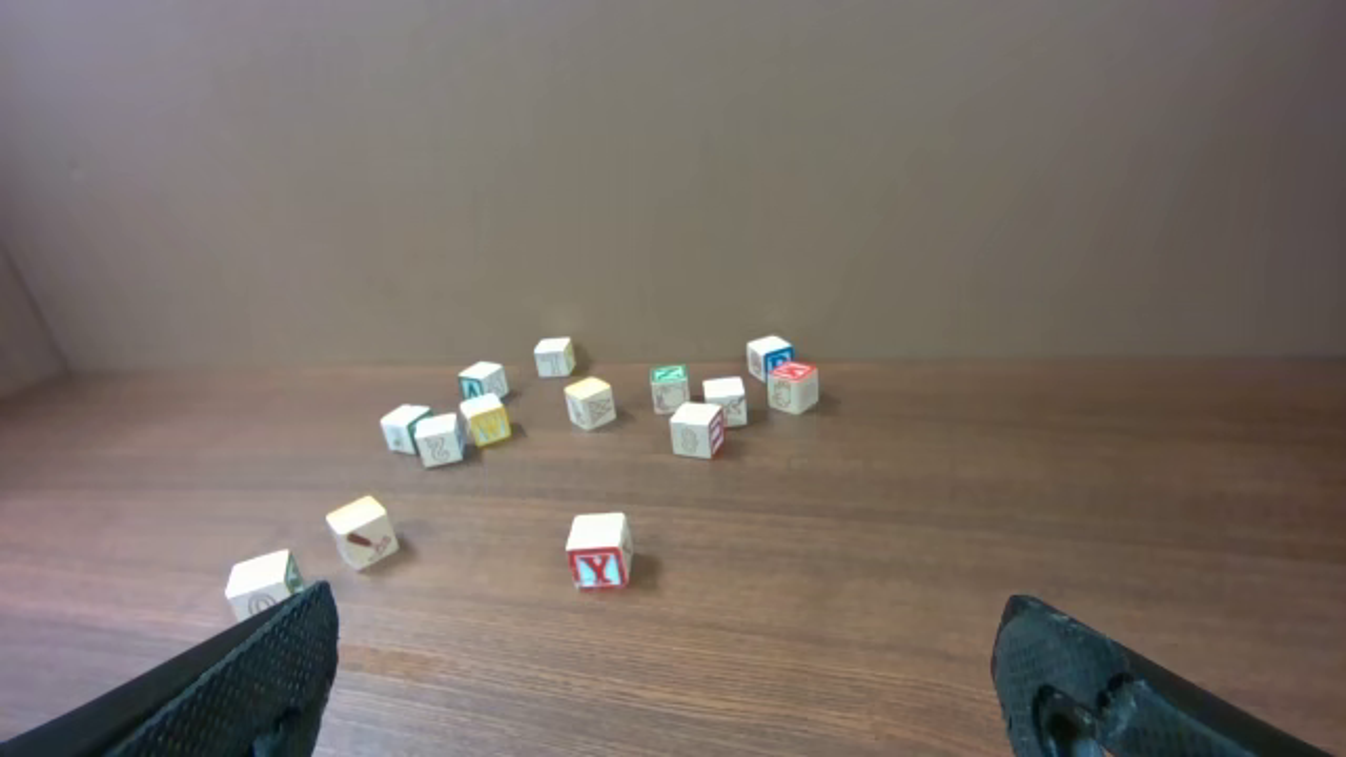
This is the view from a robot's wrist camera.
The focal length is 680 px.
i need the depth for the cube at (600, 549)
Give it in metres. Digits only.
0.375
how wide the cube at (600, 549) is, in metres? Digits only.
0.035
